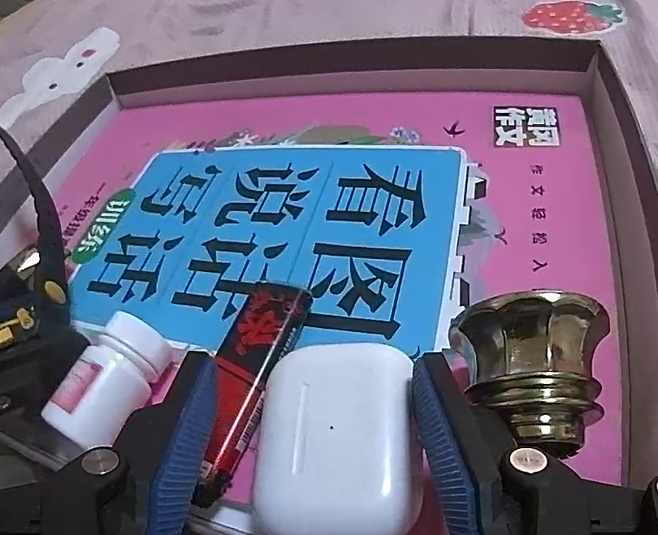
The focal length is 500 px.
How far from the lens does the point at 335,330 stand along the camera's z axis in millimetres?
166

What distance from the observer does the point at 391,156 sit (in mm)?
218

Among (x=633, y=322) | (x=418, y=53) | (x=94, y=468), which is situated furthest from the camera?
(x=418, y=53)

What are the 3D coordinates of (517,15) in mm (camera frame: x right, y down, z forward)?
(130, -170, 295)

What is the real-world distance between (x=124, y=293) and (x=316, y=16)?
25.8 centimetres

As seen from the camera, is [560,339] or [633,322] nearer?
[560,339]

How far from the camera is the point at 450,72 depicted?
0.234 metres

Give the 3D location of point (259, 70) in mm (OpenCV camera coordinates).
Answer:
(-39, -111, 266)

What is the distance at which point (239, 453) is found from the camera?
0.138 metres

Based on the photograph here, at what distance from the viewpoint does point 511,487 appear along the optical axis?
74 mm

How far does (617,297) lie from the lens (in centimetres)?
14.7

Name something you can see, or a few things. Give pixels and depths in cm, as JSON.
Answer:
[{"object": "white earbud case", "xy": [337, 442], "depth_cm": 11.9}, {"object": "red lighter", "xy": [260, 368], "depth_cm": 15.1}, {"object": "brass knob", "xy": [532, 360], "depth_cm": 10.7}, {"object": "white pill bottle", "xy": [106, 385], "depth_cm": 14.7}, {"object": "shallow grey box", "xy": [650, 198], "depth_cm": 13.9}]

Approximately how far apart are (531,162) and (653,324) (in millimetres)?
95

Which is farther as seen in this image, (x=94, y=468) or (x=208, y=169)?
(x=208, y=169)

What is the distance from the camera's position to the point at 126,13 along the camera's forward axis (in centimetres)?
44.7

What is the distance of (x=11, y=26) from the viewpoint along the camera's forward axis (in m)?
0.567

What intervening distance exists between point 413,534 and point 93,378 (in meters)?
0.107

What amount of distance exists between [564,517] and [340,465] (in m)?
0.061
